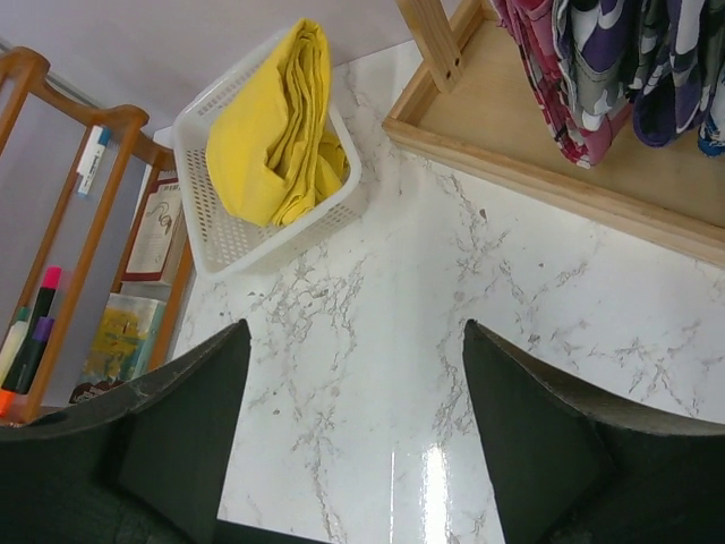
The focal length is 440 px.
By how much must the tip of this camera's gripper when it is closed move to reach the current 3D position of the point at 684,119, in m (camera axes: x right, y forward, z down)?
(0.188, 0.102, -0.109)

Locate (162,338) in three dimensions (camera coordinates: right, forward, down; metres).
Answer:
(-0.318, 0.708, 0.105)

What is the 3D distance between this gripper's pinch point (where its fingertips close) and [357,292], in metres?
0.441

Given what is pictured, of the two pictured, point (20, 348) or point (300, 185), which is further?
point (20, 348)

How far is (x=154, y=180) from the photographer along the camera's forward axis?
0.836 meters

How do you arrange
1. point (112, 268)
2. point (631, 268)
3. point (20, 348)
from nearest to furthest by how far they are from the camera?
point (631, 268) < point (20, 348) < point (112, 268)

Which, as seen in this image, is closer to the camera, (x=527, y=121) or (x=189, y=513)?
(x=189, y=513)

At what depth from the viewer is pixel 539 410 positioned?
0.285 feet

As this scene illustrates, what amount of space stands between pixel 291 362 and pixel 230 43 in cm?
52.5

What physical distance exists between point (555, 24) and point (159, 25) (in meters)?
0.669

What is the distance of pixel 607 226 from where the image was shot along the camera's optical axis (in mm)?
469

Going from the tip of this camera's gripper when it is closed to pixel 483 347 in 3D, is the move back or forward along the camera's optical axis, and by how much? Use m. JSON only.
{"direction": "back", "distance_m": 0.023}

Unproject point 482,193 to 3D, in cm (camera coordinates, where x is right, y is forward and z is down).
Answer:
(15.2, 55.1, -9.9)

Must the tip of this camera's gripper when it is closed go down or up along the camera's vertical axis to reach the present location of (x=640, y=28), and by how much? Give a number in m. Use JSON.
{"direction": "up", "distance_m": 0.154}

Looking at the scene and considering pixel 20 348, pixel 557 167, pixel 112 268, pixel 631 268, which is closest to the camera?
pixel 631 268

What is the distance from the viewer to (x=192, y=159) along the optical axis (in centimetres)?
70.8

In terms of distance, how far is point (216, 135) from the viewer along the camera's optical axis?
0.670m

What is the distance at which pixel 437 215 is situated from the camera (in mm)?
569

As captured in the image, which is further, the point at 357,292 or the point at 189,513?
the point at 357,292

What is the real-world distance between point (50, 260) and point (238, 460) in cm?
43.9

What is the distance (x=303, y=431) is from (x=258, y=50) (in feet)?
1.877

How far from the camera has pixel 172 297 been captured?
0.723 m

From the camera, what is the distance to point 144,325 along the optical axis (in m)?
0.707

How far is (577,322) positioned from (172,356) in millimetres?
594

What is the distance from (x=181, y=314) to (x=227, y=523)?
32.7 centimetres

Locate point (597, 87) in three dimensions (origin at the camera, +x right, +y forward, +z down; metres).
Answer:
(0.144, 0.266, -0.112)

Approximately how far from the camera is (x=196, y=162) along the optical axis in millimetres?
713
